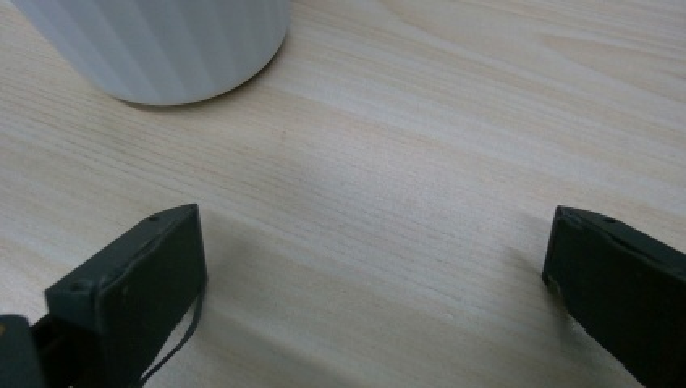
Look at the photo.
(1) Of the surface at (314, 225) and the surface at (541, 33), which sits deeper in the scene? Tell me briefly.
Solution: It's the surface at (541, 33).
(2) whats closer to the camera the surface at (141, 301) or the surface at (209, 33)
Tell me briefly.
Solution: The surface at (141, 301) sits closer.
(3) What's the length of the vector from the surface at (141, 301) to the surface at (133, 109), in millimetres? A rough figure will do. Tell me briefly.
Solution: It comes to 91 mm.
